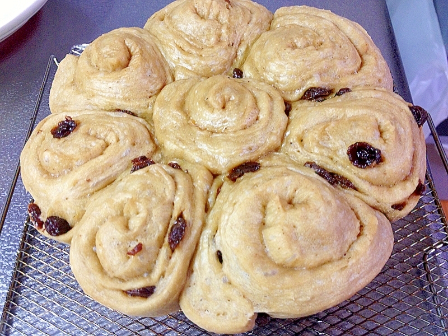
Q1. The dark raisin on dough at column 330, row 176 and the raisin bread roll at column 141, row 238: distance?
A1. 9.8 centimeters

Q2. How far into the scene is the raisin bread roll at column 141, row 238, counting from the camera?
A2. 25.0 centimeters

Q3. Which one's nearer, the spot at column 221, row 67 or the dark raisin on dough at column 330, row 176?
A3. the dark raisin on dough at column 330, row 176

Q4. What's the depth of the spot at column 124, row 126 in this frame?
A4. 28.3 centimeters

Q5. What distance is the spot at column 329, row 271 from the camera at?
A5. 24.6 centimeters

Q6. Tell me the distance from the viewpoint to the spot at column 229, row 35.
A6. 31.3 centimeters

